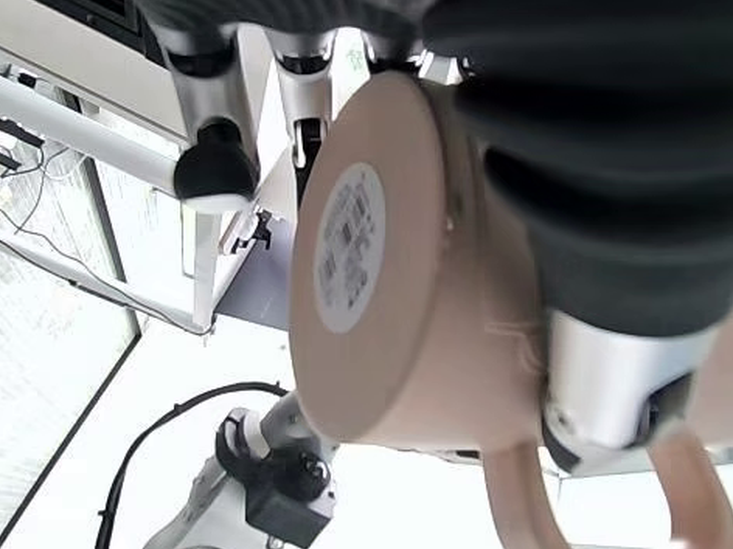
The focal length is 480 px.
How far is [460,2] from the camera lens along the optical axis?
0.050m

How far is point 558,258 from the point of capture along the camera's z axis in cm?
5.9

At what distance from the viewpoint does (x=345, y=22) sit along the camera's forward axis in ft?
0.263

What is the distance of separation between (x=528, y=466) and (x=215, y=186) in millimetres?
87

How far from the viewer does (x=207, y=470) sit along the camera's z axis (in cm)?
31.8

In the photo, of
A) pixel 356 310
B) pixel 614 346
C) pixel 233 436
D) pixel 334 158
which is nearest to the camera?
pixel 614 346

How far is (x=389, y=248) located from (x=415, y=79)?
31 mm

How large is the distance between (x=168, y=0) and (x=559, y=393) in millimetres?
89

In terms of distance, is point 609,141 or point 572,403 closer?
point 609,141

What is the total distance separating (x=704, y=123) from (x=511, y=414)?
2.21 inches

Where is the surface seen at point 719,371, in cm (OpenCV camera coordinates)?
(7.6, 2.1, 10.0)

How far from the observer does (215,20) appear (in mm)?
83

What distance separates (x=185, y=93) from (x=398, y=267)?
6.9 cm

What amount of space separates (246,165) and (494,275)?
0.067m

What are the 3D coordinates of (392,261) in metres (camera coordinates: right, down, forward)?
(0.004, -0.002, 0.082)

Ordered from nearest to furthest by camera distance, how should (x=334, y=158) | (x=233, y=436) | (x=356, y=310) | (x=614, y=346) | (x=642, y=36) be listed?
(x=642, y=36), (x=614, y=346), (x=356, y=310), (x=334, y=158), (x=233, y=436)

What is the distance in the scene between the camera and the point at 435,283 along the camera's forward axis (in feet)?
0.235

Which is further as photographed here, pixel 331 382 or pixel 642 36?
pixel 331 382

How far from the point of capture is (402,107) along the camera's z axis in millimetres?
85

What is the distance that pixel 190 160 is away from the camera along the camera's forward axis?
0.113 meters

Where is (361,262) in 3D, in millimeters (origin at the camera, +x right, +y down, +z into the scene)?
(-1, -2, 94)

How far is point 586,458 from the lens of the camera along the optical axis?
0.266ft

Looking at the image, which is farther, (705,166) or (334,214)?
(334,214)
